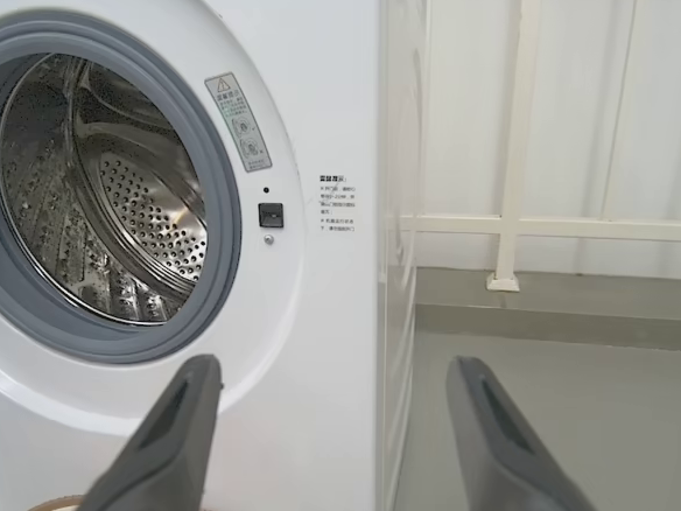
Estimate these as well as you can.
Input: How far back from the lens is the spot at pixel (247, 195)?
Options: 0.52m | 0.79m
Output: 0.52m
Input: Estimate how far from the lens the spot at pixel (191, 210) is.
Options: 0.62m | 0.92m
Output: 0.92m
Input: What's farther from the viewpoint: the spot at pixel (542, 184) or the spot at pixel (21, 492)?
Options: the spot at pixel (21, 492) | the spot at pixel (542, 184)
Output: the spot at pixel (542, 184)
Input: How far off is the spot at pixel (533, 19) from the spot at pixel (247, 195)?
Options: 0.97m | 2.07m
Output: 0.97m
Input: Now find how far the spot at pixel (504, 117) is from the spot at pixel (647, 223).
Options: 0.21m | 0.41m
Output: 0.41m
Input: Report the depth value at the spot at pixel (533, 19).
Options: 1.88m | 1.25m
Output: 1.25m
Input: Distance, the spot at pixel (542, 184) to the spot at pixel (21, 492)?
Options: 1.28m | 0.65m
Output: 1.28m
Input: The spot at pixel (504, 117) closer than 2m to the lens?
Options: No | Yes
Output: Yes
